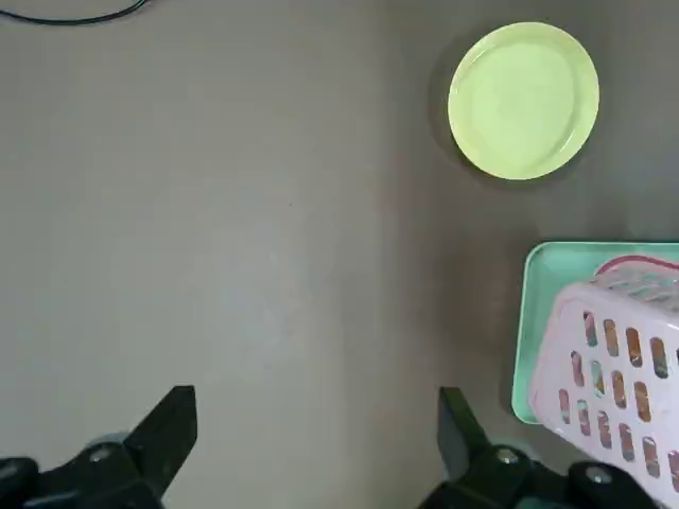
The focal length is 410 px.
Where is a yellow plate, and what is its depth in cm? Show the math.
Pixel: (524, 87)
Opposite edges: (467, 157), (579, 44)
Span in the image = sqrt((579 - 467)^2 + (157 - 44)^2) = 159 px
Real span: about 18.5 cm
Distance = focal length * real span / span in the image = 410 * 18.5 / 159 = 47.7 cm
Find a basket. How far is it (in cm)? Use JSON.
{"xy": [605, 384], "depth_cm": 37.9}
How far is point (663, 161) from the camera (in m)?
0.530
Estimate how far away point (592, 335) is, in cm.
39.1
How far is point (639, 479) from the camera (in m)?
0.356
